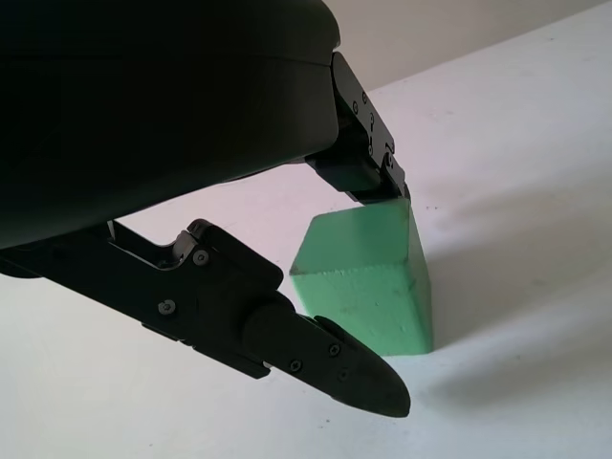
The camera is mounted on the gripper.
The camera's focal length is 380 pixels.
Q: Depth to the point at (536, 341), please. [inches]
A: About 5 inches.
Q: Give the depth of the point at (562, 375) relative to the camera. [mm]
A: About 124 millimetres.
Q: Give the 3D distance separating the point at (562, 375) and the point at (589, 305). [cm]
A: About 3 centimetres.
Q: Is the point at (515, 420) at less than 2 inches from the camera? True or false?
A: False.
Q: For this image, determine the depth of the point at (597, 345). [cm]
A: About 13 centimetres.
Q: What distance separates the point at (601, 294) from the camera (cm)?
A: About 14 centimetres.
